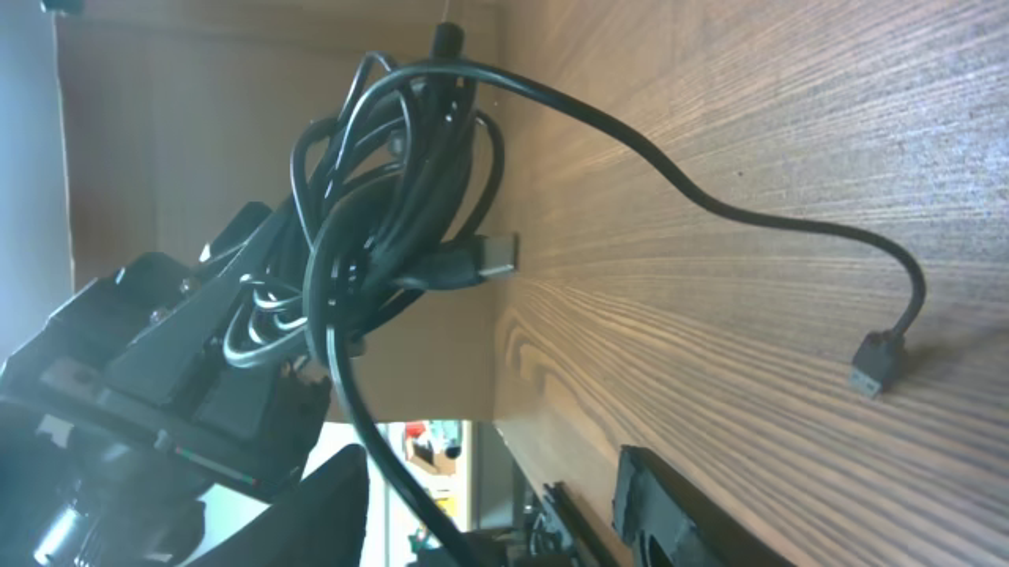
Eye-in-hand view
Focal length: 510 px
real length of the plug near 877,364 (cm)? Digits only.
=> 3
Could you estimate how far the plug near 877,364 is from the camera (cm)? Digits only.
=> 21
